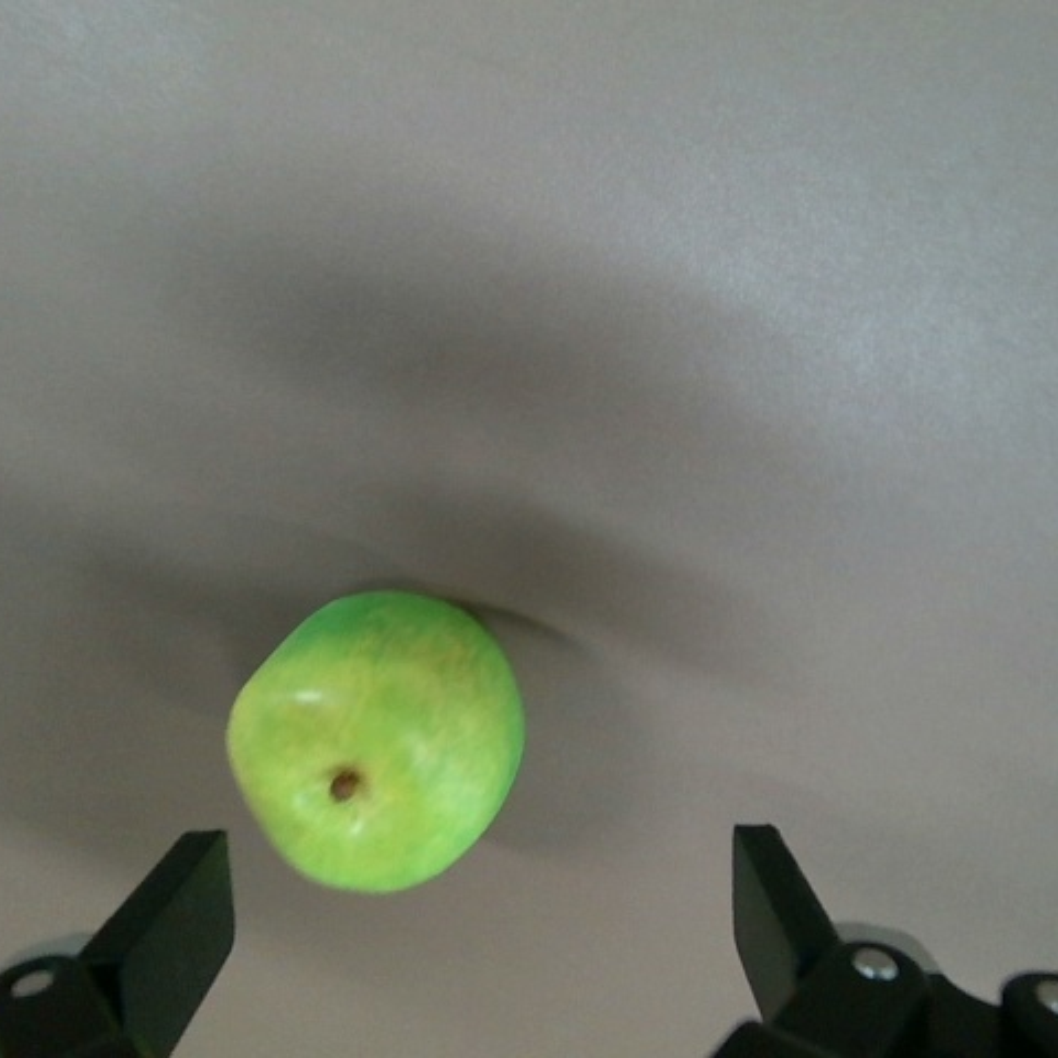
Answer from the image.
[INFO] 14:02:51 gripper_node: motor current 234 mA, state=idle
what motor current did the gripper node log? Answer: 234 mA
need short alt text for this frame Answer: Green apple on a grey surface near an open gripper
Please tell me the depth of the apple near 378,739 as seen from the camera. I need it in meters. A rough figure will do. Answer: ~0.21 meters
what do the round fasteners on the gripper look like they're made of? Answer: They look like shiny silver metal.
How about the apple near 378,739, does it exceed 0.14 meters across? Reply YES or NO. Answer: NO
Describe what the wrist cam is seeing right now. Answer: A single green apple, real or fake, sits on a plain grey surface, left of center in the lower half of the view. Two dark gripper fingers show at the bottom corners, and soft shadows fall across the surface.
